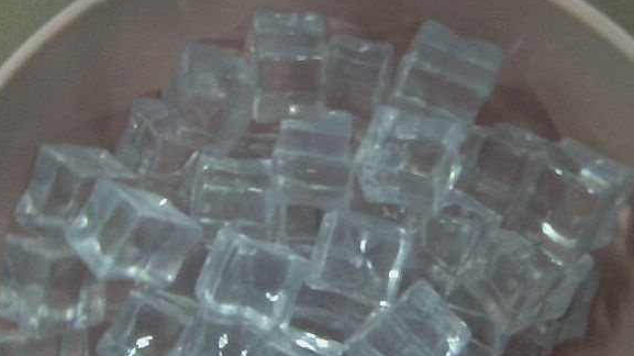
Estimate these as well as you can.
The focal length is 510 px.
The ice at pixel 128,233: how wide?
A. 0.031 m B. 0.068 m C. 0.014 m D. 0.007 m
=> A. 0.031 m
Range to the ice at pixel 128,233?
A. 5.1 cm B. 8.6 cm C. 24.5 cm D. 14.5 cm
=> D. 14.5 cm
